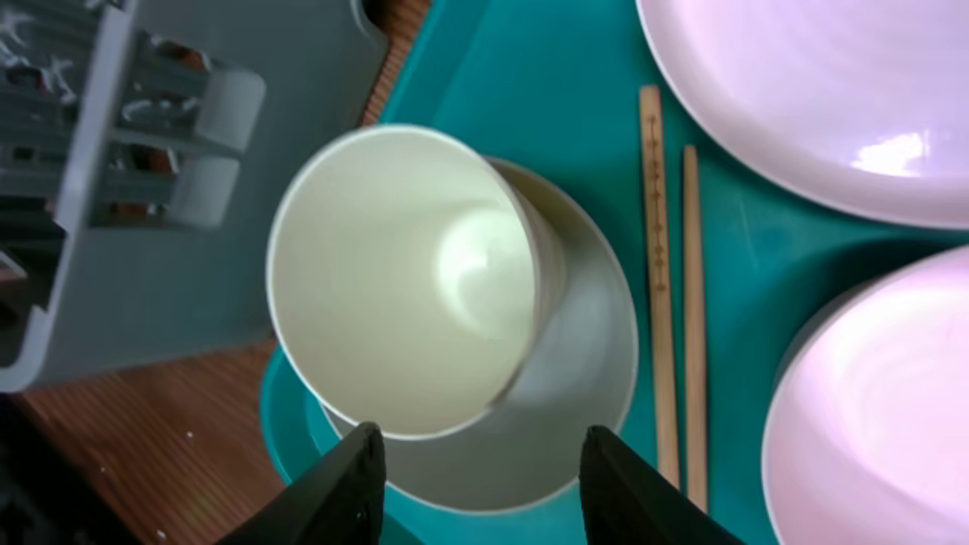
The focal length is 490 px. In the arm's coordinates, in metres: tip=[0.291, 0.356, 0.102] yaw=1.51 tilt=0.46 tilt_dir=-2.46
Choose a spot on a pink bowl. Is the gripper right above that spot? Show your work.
Pink bowl: pixel (866, 433)
Going straight down, the gripper lands at: (564, 336)
Error right in the image: about 0.100 m
Error up in the image: about -0.024 m
Image right, in the arm's axes = (cos(yaw), sin(yaw)) = (cos(1.51), sin(1.51)) = (0.061, 0.998)
Image up, in the arm's axes = (-sin(yaw), cos(yaw)) = (-0.998, 0.061)
Move = error right * image right + error up * image up = 0.100 * (0.061, 0.998) + (-0.024) * (-0.998, 0.061) = (0.030, 0.098) m
New position = tip + move = (0.291, 0.356) + (0.030, 0.098) = (0.321, 0.454) m
Length of the move = sqrt(0.030^2 + 0.098^2) = 0.102 m
Lined up (within 0.02 m)? 0.102 >= 0.02, so no
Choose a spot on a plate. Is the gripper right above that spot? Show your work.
Plate: pixel (819, 84)
Going straight down, the gripper lands at: (564, 336)
Error right in the image: about 0.081 m
Error up in the image: about 0.089 m
Image right, in the arm's axes = (cos(yaw), sin(yaw)) = (cos(1.51), sin(1.51)) = (0.061, 0.998)
Image up, in the arm's axes = (-sin(yaw), cos(yaw)) = (-0.998, 0.061)
Move = error right * image right + error up * image up = 0.081 * (0.061, 0.998) + 0.089 * (-0.998, 0.061) = (-0.084, 0.086) m
New position = tip + move = (0.291, 0.356) + (-0.084, 0.086) = (0.207, 0.442) m
Length of the move = sqrt((-0.084)^2 + 0.086^2) = 0.120 m
Lined up (within 0.02 m)? 0.120 >= 0.02, so no
